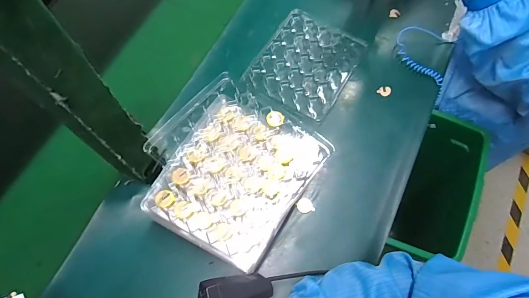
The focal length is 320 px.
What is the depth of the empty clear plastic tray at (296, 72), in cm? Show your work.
Endpoints: (265, 45), (344, 85)
Actual span ≈ 14.2 cm
Span in pixels = √((344 − 265)² + (85 − 45)²) = 89 px
Distance from the camera = focal length × actual span / span in pixels = 320 × 14.2 / 89 = 51.1 cm
